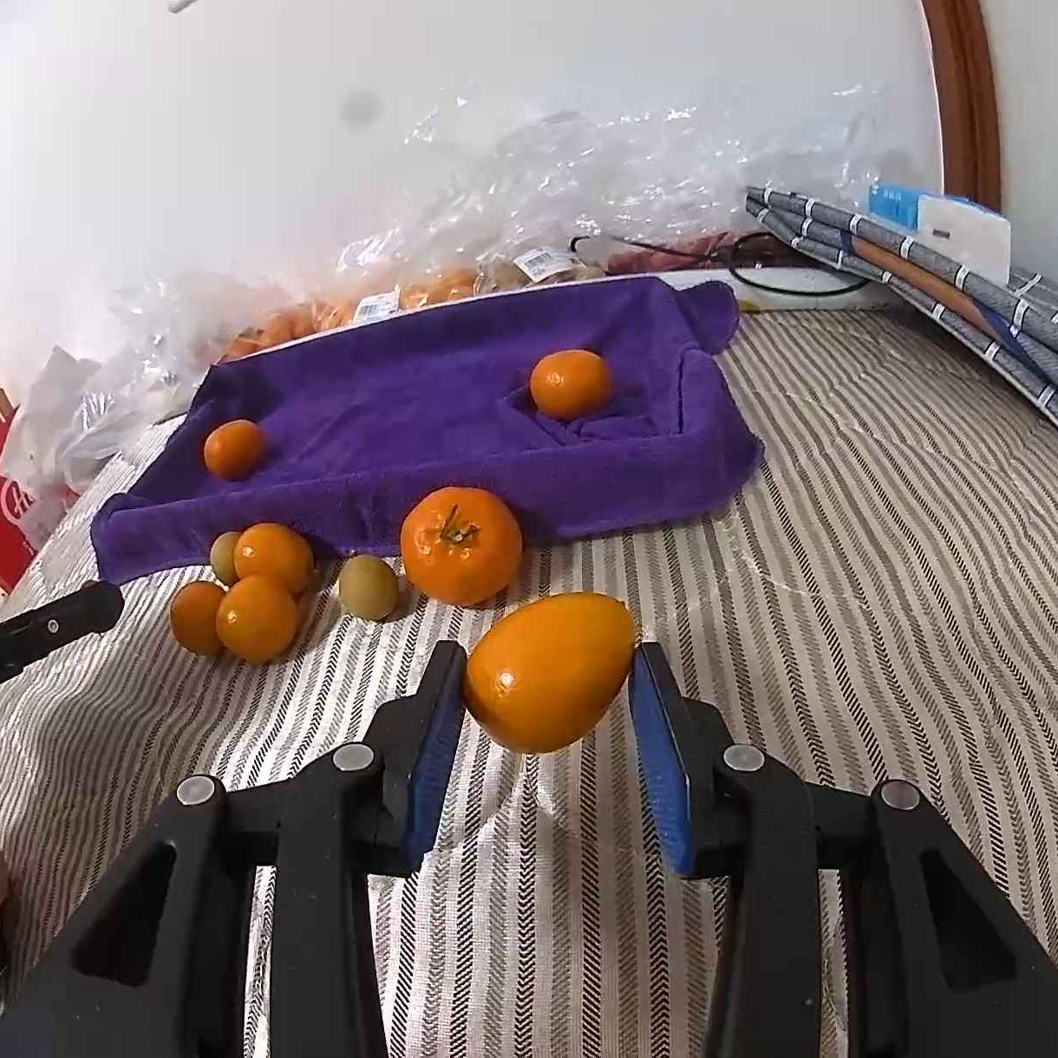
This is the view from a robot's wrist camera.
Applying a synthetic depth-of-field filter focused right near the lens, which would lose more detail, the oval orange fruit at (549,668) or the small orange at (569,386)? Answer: the small orange
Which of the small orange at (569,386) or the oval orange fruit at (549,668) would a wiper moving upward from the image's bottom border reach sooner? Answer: the oval orange fruit
